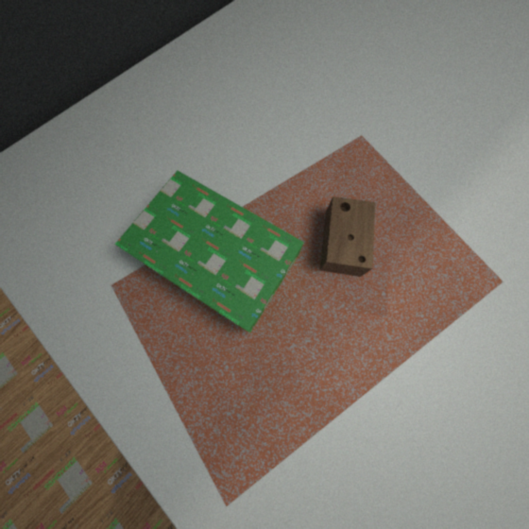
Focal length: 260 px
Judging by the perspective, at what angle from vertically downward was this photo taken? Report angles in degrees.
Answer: ~17 deg.
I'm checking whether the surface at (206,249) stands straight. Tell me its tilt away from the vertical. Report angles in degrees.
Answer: ~90 deg.
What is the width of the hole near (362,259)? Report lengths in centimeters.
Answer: ~1.0 centimeters.
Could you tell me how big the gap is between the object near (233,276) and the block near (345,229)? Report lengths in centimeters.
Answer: ~3.2 centimeters.
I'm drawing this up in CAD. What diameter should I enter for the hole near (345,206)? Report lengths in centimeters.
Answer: ~1.4 centimeters.
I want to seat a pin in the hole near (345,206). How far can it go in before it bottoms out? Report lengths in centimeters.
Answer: ~1.3 centimeters.
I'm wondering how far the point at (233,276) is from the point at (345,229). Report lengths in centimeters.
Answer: ~15.6 centimeters.
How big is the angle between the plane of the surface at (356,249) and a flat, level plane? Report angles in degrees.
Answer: ~0 deg.
